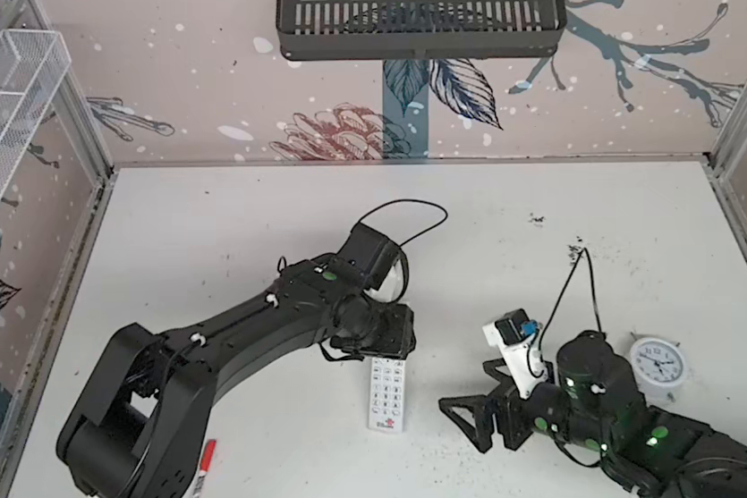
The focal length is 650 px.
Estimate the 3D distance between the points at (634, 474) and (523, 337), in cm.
17.3
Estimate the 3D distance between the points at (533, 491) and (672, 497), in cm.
27.7
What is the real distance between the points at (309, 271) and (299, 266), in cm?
1.3
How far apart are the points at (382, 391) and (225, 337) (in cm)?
39.6
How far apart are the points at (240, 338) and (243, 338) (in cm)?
0.4
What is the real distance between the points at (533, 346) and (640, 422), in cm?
12.8
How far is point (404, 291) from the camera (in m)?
0.783
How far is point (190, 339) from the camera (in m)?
0.528
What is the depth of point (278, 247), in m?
1.129
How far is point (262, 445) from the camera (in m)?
0.901
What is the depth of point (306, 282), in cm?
66.8
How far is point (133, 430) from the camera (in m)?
0.493
